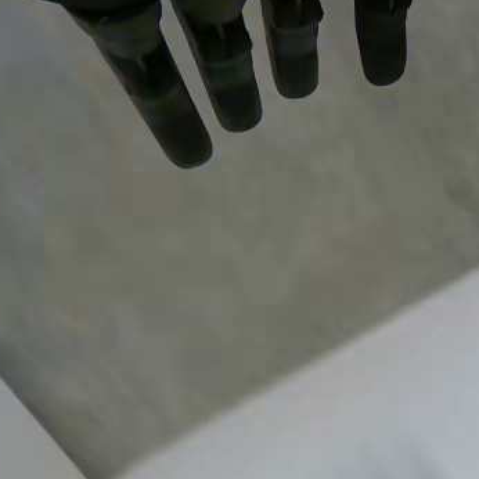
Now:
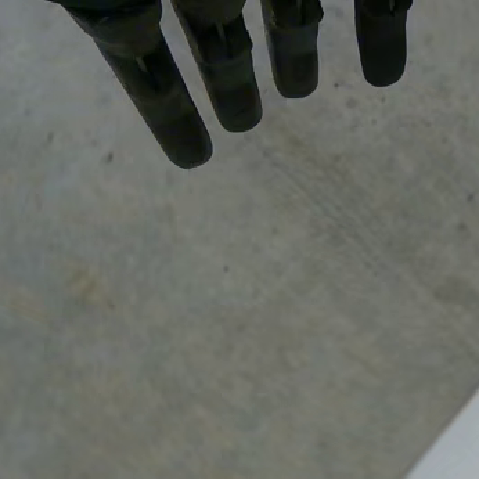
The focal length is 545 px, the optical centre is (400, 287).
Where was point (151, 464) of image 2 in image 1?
[157, 244]
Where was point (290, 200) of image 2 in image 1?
[351, 55]
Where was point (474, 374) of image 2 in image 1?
[451, 270]
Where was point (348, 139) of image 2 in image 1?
[423, 17]
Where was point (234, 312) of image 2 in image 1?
[268, 139]
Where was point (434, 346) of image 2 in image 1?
[427, 234]
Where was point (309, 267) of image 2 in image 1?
[346, 124]
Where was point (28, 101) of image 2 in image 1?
out of view
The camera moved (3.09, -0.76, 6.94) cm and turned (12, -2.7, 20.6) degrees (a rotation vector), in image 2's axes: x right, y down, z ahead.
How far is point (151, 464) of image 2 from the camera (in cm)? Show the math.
Match in image 1: (157, 244)
Lens distortion: small
Without the rotation = (157, 244) rotated by (-12, 2.7, -20.6) degrees = (203, 440)
Disparity in x = 203 - 151 = 52 px
Pixels from centre = 203 - 400 = -197 px
Depth = (focal length * move right - pixels from centre * move ahead) / disparity = (545 * 3.09 - (-197) * 6.94) / 52 = (1684.05 - (-1367.18)) / 52 = 3051.23 / 52 = 58.7 cm
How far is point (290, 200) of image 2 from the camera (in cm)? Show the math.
Match in image 1: (351, 55)
Lens distortion: small
Without the rotation = (351, 55) rotated by (-12, 2.7, -20.6) degrees = (325, 204)
Disparity in x = 325 - 290 = 35 px
Pixels from centre = 325 - 400 = -75 px
Depth = (focal length * move right - pixels from centre * move ahead) / disparity = (545 * 3.09 - (-75) * 6.94) / 35 = (1684.05 - (-520.5)) / 35 = 2204.55 / 35 = 63.0 cm
